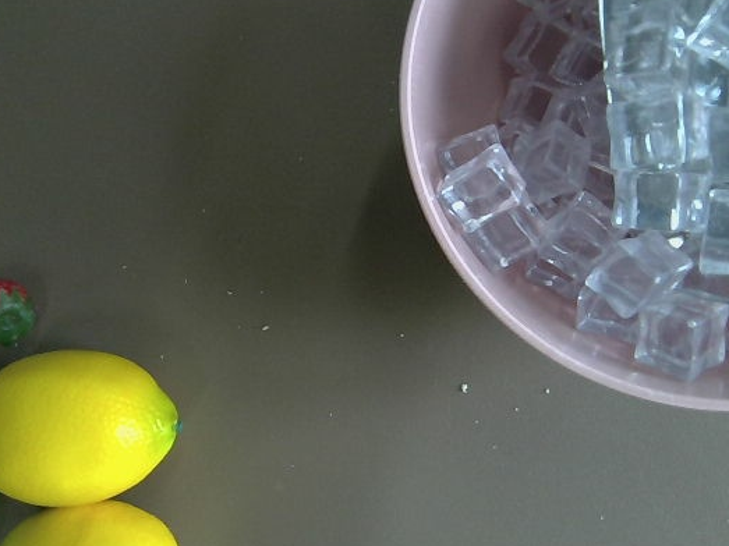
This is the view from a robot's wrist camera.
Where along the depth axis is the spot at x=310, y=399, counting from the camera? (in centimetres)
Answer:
Close to 31.1 cm.
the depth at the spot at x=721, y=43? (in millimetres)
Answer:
Close to 206 mm.
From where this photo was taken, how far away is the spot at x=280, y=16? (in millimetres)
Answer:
I'd say 310 mm.
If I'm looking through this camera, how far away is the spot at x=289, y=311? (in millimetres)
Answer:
Maybe 311 mm.
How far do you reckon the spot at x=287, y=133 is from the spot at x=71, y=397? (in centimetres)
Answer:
15.3 cm
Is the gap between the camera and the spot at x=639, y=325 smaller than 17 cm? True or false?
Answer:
False.
